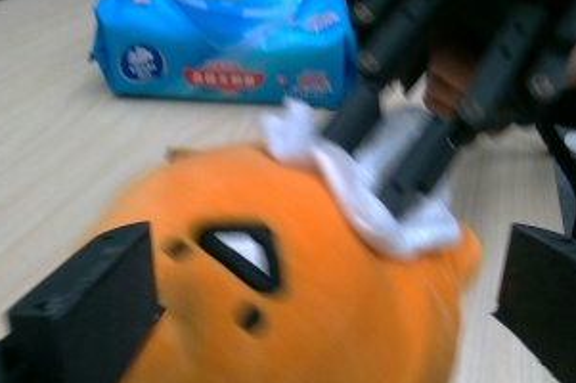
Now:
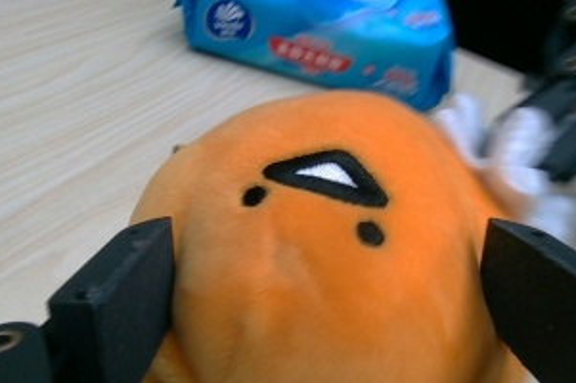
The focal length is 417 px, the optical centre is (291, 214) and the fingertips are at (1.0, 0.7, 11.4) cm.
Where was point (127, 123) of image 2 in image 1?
[60, 181]
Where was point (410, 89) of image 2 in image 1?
[324, 87]
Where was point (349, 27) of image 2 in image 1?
[253, 46]
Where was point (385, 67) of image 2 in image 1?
[296, 73]
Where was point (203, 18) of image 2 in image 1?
[118, 66]
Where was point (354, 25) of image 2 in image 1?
[258, 43]
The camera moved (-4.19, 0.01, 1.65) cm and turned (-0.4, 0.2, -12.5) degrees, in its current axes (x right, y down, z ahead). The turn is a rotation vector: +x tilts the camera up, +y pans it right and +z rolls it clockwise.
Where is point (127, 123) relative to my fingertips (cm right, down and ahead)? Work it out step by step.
In image 1: (60, 181)
Lens distortion: small
Without the rotation = (60, 181) rotated by (0.4, -0.2, 12.5) degrees = (71, 128)
Shift in x = 71 − 127 = -56 px
Pixels from centre = 71 − 291 = -220 px
Depth = (focal length × move right − pixels from centre × move ahead) / shift = (417 × (-4.19) − (-220) × 1.65) / (-56) = (-1747.23 − (-363)) / (-56) = -1384.23 / (-56) = 24.7 cm
Right of the camera = (x − centre x) × depth / focal length = (127 − 291) × 24.7 / 417 = -9.7 cm
Down from the camera = (y − centre y) × depth / focal length = (123 − 214) × 24.7 / 417 = -5.4 cm
From the fingertips = (right, down, depth) − fingertips = (-9.7, -5.4, 24.7) − (1.0, 0.7, 11.4) = (-10.7, -6.1, 13.3) cm
Would the fingertips close on that exact spot? no
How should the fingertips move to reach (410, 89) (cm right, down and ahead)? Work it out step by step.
In image 1: (324, 87)
Lens distortion: small
Without the rotation = (324, 87) rotated by (0.4, -0.2, 12.5) degrees = (350, 94)
Shift in x = 350 − 410 = -60 px
Pixels from centre = 350 − 291 = 59 px
Depth = (focal length × move right − pixels from centre × move ahead) / shift = (417 × (-4.19) − 59 × 1.65) / (-60) = (-1747.23 − 97.35) / (-60) = -1844.58 / (-60) = 30.7 cm
Right of the camera = (x − centre x) × depth / focal length = (410 − 291) × 30.7 / 417 = 8.8 cm
Down from the camera = (y − centre y) × depth / focal length = (89 − 214) × 30.7 / 417 = -9.2 cm
From the fingertips = (right, down, depth) − fingertips = (8.8, -9.2, 30.7) − (1.0, 0.7, 11.4) = (7.8, -9.9, 19.3) cm
Would the fingertips close on that exact spot? no
